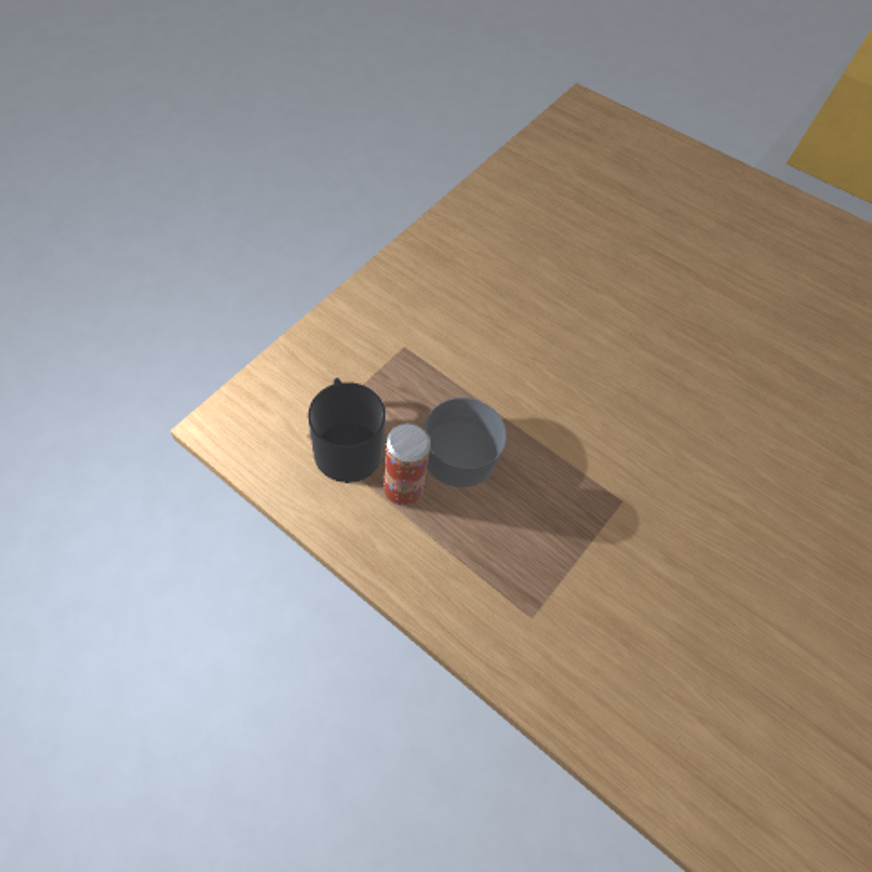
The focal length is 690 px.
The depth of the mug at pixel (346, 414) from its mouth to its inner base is 9.8 centimetres.
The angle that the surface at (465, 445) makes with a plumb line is 90 degrees.
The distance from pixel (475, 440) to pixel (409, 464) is 18.7 centimetres.
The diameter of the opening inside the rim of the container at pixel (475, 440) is 10.7 centimetres.
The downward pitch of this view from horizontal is 59 degrees.
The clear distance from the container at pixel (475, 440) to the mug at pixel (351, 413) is 5.3 centimetres.
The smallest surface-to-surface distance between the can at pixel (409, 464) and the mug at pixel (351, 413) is 2.0 centimetres.
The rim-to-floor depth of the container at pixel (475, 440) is 5.6 centimetres.
